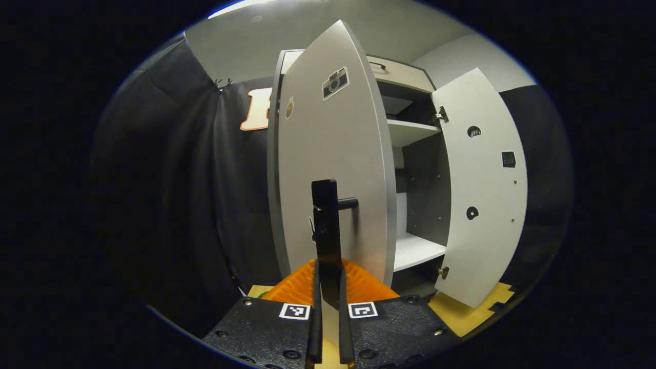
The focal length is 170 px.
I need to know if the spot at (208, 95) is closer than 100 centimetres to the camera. Yes
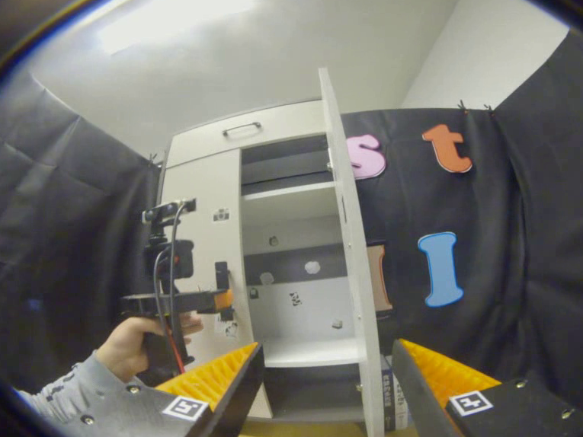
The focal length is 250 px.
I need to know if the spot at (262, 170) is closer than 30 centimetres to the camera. No
